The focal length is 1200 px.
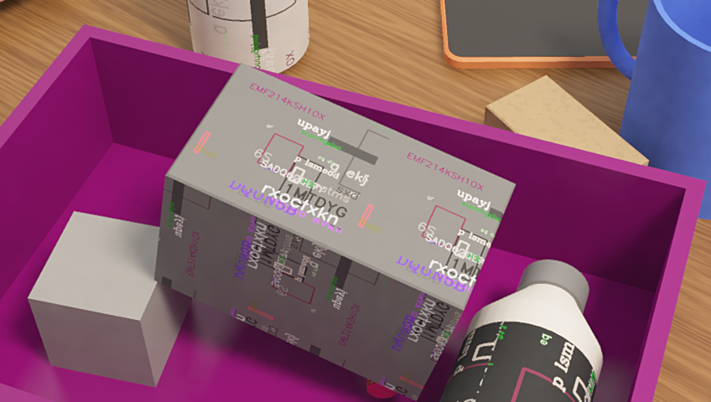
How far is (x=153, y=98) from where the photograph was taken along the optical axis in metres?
0.590

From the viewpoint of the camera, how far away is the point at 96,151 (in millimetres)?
612

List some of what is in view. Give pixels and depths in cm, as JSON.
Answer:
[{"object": "block", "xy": [107, 301], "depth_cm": 49.6}]

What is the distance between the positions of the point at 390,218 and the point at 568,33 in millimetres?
269

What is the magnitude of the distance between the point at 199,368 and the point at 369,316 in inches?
4.27

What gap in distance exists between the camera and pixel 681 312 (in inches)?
21.85

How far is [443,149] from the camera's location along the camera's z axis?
542 mm

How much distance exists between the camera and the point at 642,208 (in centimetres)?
52.3

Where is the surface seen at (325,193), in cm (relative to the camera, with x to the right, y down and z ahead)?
(-1.1, -0.3, 45.1)

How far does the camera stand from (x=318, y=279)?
454 mm

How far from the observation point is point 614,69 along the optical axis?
2.190ft

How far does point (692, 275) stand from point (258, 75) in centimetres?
23.5

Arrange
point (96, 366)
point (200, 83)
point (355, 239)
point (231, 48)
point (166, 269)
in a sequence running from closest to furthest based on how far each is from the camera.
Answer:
point (355, 239) < point (166, 269) < point (96, 366) < point (200, 83) < point (231, 48)

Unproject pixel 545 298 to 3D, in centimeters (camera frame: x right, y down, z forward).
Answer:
(7.8, 4.0, 48.9)

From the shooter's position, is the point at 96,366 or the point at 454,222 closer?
the point at 454,222

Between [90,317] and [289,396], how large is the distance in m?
0.093

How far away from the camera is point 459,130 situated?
53.0 cm

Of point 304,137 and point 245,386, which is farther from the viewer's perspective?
point 245,386
